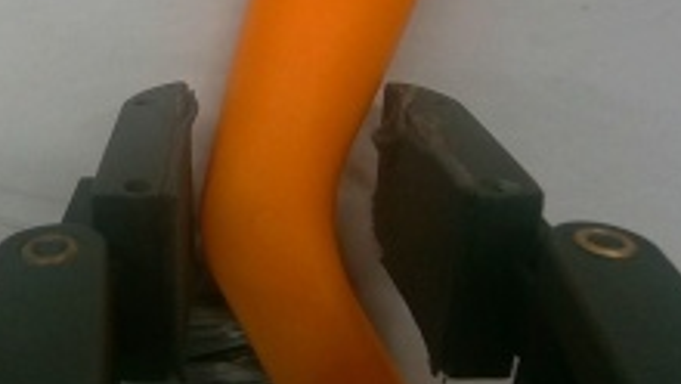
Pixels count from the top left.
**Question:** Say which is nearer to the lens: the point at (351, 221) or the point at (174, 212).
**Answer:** point at (174, 212)

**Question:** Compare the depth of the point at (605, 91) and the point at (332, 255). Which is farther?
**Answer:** point at (605, 91)

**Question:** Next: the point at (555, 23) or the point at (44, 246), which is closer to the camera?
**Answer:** point at (44, 246)

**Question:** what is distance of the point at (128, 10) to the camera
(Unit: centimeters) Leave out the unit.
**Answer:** 10.6

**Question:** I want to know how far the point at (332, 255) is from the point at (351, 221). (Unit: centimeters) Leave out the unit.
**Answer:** 2.2

